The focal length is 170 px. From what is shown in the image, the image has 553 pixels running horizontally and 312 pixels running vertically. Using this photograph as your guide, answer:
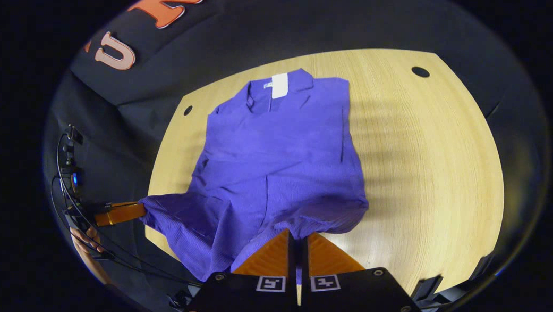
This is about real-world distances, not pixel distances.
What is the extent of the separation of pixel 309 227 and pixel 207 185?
1.028ft

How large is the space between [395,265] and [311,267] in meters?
0.234

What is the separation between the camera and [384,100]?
0.305 m

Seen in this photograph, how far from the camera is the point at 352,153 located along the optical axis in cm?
27.9

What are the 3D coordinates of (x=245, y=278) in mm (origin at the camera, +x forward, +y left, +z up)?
(65, 18, -70)

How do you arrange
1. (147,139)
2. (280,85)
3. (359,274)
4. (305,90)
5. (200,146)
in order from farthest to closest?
(147,139)
(200,146)
(280,85)
(305,90)
(359,274)

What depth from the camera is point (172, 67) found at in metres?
0.486

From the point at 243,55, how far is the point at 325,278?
2.107 ft

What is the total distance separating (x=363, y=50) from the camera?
0.399m

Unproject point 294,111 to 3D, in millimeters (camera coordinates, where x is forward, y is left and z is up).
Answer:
(381, -41, 117)

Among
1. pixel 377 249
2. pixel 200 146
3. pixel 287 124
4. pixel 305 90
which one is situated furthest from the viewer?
pixel 200 146

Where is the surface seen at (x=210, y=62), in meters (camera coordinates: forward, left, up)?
(0.500, 0.249, 0.386)

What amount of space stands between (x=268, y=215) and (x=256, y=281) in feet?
0.790

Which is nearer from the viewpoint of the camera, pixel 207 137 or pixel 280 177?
pixel 280 177

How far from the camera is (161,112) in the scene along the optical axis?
30.60 inches

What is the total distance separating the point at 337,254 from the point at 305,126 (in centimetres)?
28.8

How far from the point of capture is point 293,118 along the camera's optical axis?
0.366m

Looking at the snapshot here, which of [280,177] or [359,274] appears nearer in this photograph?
[359,274]

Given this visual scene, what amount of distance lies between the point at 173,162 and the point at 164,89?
432mm

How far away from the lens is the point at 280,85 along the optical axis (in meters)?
0.445

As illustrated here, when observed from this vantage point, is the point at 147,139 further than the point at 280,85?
Yes

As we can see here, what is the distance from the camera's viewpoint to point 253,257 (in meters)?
0.093

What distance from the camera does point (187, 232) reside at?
9.99 inches
